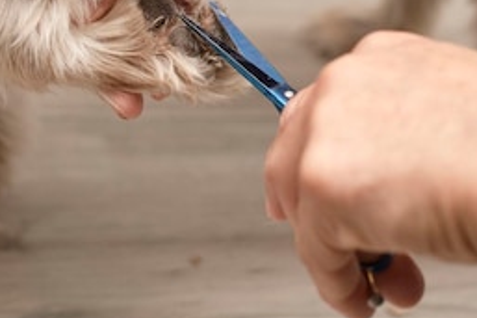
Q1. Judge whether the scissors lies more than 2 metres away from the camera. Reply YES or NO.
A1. NO

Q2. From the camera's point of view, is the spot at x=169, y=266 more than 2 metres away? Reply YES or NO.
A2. NO

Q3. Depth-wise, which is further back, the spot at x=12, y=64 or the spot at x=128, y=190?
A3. The spot at x=128, y=190

